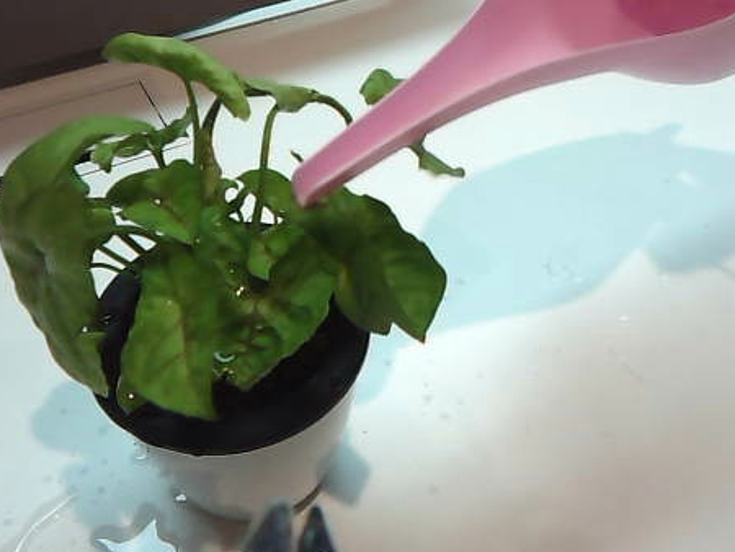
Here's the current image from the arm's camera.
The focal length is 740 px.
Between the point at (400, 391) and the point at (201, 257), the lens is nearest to the point at (201, 257).
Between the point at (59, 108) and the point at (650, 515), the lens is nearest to the point at (650, 515).
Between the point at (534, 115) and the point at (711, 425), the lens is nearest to the point at (711, 425).
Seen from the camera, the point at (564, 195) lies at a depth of 608 mm.
